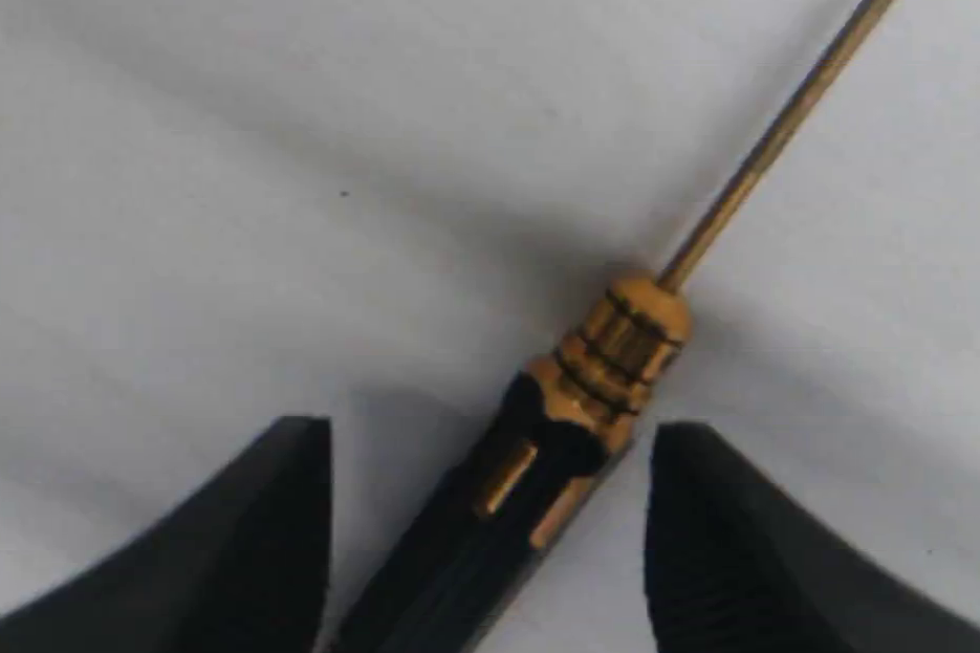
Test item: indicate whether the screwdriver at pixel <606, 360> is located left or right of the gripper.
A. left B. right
B
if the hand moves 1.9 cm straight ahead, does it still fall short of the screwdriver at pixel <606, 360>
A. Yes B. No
B
